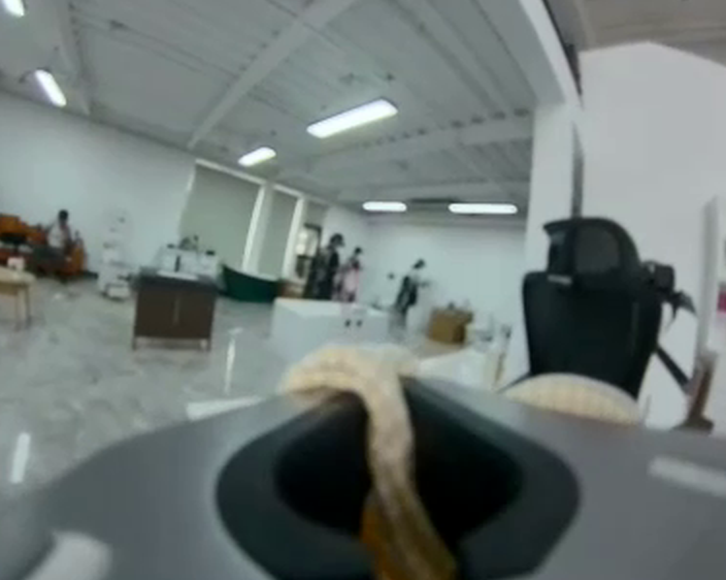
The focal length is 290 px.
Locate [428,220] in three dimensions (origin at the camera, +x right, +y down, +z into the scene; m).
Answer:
(1.351, -1.434, 5.831)

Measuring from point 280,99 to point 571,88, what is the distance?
9.624 ft

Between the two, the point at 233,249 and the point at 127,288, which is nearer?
the point at 127,288

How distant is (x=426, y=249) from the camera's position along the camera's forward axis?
582.4 centimetres

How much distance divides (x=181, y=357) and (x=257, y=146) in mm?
3319

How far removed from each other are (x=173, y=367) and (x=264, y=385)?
0.82 metres

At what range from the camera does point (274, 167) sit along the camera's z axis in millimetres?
5095

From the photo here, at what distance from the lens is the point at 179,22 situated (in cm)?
155.7

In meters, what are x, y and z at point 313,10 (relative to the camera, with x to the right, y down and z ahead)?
(-0.348, -1.701, 1.298)

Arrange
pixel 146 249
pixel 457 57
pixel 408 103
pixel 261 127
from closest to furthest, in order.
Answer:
pixel 457 57 → pixel 408 103 → pixel 261 127 → pixel 146 249

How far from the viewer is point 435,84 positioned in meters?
2.05

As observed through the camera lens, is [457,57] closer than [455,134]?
Yes

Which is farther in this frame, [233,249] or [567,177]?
[233,249]

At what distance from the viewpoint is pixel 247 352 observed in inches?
125.41

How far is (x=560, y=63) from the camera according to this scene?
4.519ft

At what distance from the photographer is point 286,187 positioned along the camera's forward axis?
18.066 feet

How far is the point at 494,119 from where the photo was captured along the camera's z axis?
236.3cm

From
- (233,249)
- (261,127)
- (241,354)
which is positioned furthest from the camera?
(233,249)

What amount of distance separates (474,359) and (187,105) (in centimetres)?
423.8

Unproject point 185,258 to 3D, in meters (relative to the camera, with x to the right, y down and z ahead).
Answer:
(-2.795, -0.405, 4.253)

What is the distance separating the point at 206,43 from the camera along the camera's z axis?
6.025ft

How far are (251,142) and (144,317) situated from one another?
3.08 meters

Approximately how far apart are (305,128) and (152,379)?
10.726 ft
